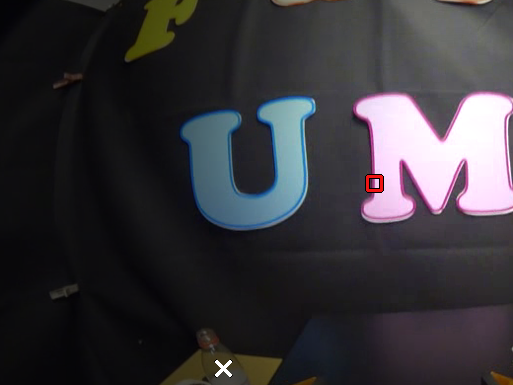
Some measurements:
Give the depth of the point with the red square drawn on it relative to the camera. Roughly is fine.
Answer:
63 cm or so.
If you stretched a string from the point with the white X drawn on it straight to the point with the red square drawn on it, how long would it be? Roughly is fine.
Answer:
Somewhere around 50 cm.
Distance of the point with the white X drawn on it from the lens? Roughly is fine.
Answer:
I'd say 42 cm.
